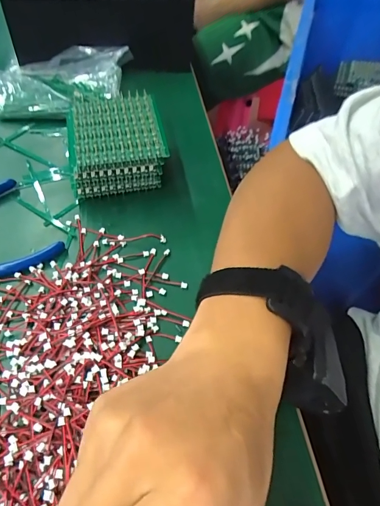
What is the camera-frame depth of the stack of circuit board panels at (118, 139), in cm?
35.4
